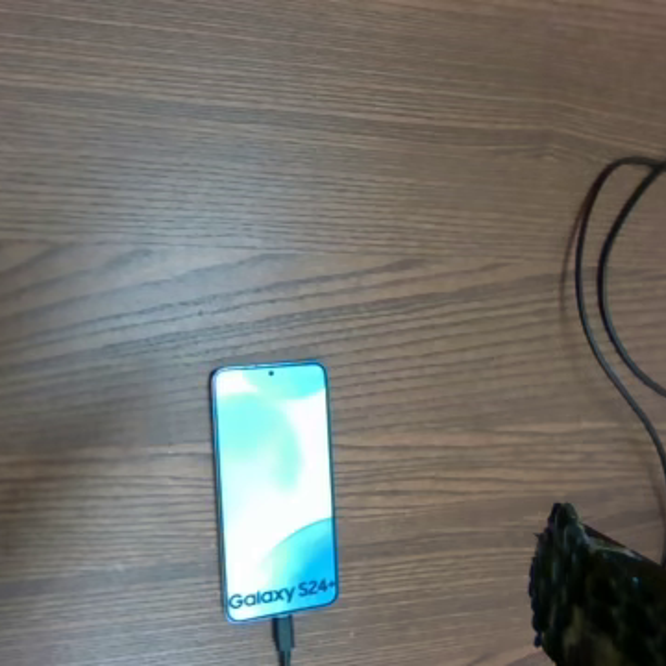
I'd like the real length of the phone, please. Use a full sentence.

A ruler laid along the phone would read about 15.6 centimeters.

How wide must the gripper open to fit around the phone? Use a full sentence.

In reality, the phone is 7.4 centimeters wide.

